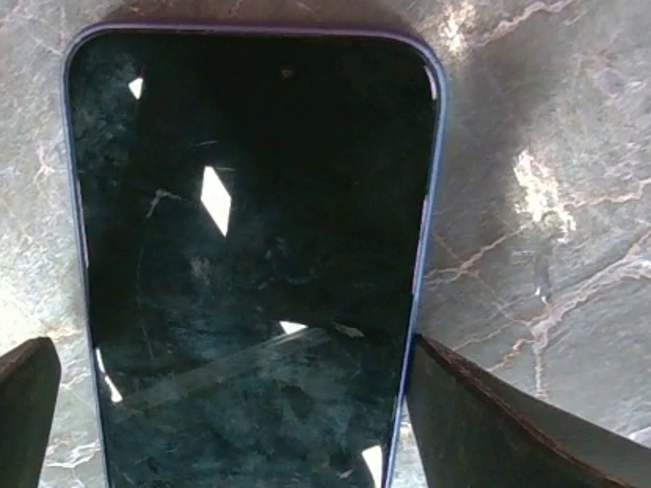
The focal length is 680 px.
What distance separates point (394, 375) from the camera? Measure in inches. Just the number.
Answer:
5.9
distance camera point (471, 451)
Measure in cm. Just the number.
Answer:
10.9
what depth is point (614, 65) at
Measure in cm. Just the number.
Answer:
13.0
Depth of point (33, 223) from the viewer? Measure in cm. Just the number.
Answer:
14.6
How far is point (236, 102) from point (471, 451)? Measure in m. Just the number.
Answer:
0.074
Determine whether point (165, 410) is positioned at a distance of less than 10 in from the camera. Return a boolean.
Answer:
true
